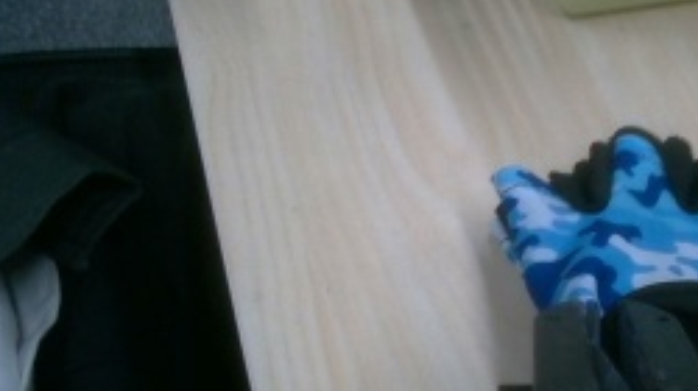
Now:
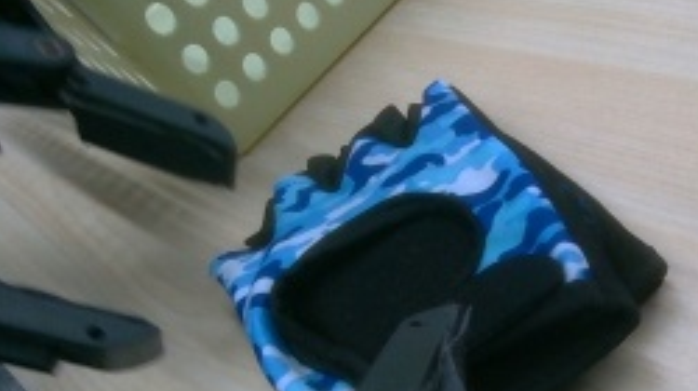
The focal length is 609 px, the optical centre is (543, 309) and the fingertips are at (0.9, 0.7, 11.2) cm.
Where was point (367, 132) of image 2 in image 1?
out of view
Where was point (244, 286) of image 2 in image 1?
[548, 248]
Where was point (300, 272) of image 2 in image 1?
[632, 309]
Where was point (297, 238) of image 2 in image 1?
[636, 250]
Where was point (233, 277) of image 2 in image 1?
[534, 221]
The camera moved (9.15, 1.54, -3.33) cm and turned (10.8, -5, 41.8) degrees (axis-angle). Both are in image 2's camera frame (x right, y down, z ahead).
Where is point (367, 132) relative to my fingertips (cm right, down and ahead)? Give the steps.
Match in image 1: out of view, so can't triangulate
Estimated depth: about 18.5 cm
Right of the camera = (x - centre x) * depth / focal length = (367 - 543) * 18.5 / 609 = -5.3 cm
Down from the camera = (y - centre y) * depth / focal length = (132 - 309) * 18.5 / 609 = -5.4 cm
Offset = (right, down, depth) - fingertips = (-5.3, -5.4, 18.5) - (0.9, 0.7, 11.2) = (-6.2, -6.1, 7.3) cm
Between the fingers? no
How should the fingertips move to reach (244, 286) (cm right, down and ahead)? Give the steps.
Match in image 1: (548, 248)
Lens distortion: small
With the camera's turn undone = (548, 248) rotated by (-10.8, 5, -41.8) degrees = (595, 347)
Disparity in x = 595 - 244 = 351 px
Pixels from centre = 595 - 543 = 52 px
Depth = (focal length * move right - pixels from centre * move ahead) / disparity = (609 * 9.15 - 52 * (-3.33)) / 351 = (5572.35 - (-173.16)) / 351 = 5745.51 / 351 = 16.4 cm
Right of the camera = (x - centre x) * depth / focal length = (244 - 543) * 16.4 / 609 = -8.1 cm
Down from the camera = (y - centre y) * depth / focal length = (286 - 309) * 16.4 / 609 = -0.6 cm
Offset = (right, down, depth) - fingertips = (-8.1, -0.6, 16.4) - (0.9, 0.7, 11.2) = (-9.0, -1.3, 5.2) cm
Between the fingers? no
